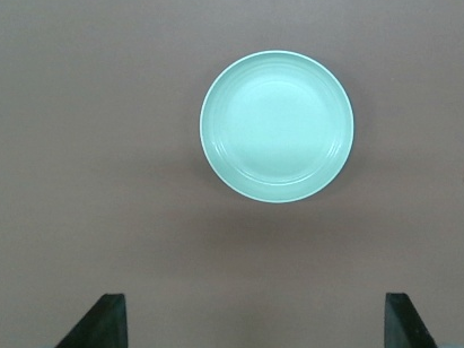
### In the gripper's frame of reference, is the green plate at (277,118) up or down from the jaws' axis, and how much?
Up 5.1cm.

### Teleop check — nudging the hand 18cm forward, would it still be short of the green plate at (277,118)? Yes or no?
Yes.

